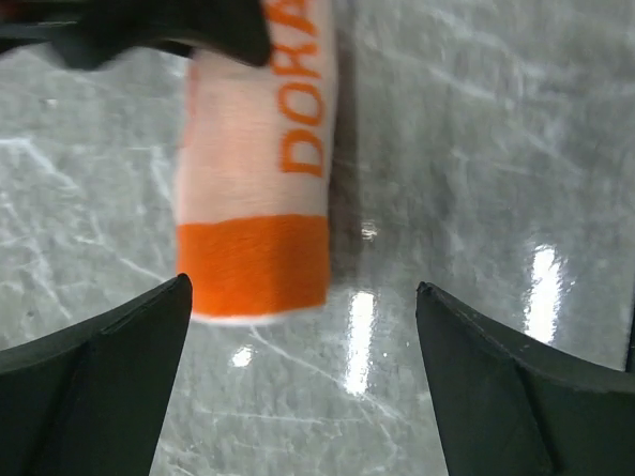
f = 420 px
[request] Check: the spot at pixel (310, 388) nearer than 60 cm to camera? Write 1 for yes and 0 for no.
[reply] 1
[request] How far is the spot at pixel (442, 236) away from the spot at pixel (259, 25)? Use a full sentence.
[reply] The 3D distance between the spot at pixel (442, 236) and the spot at pixel (259, 25) comes to 15.3 cm.
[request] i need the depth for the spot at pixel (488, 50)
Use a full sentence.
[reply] The spot at pixel (488, 50) lies at roughly 23.7 cm from the camera.
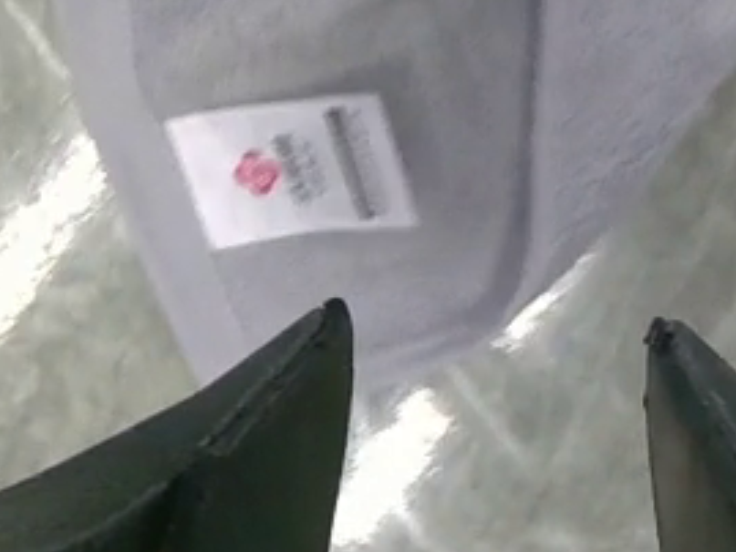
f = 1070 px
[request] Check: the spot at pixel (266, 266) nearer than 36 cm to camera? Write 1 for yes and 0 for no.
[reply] 1
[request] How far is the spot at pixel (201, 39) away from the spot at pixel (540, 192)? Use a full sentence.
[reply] The 3D distance between the spot at pixel (201, 39) and the spot at pixel (540, 192) comes to 8.0 cm.
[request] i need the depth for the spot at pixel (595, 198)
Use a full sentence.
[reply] The spot at pixel (595, 198) lies at roughly 23.9 cm from the camera.
